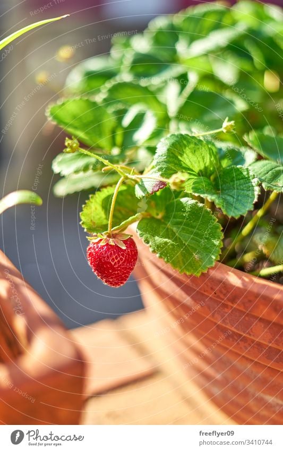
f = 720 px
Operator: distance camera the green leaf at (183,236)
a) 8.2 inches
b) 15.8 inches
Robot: b
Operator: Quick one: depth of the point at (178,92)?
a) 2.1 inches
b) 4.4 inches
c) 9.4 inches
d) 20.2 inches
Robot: d
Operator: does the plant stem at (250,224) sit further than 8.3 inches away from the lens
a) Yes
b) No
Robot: a
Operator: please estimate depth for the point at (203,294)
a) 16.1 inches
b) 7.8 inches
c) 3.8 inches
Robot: a
